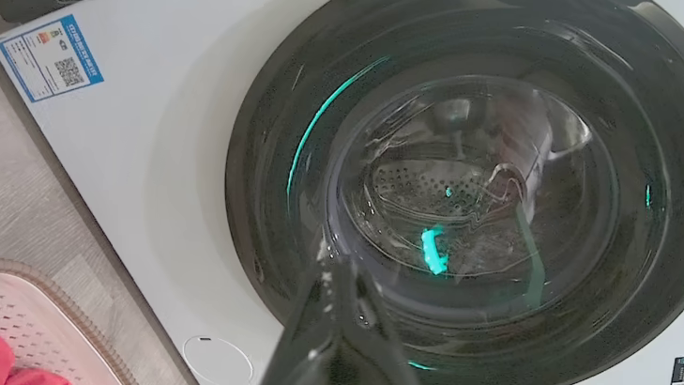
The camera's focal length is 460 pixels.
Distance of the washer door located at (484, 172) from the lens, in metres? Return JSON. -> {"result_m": 0.47}
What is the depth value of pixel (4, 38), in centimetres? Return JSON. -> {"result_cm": 49}
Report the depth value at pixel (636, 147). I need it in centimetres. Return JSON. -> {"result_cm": 39}
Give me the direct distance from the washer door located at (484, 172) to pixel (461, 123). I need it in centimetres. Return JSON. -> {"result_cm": 6}
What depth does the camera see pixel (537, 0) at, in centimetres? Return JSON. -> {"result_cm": 34}
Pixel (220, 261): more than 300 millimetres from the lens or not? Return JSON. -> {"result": true}
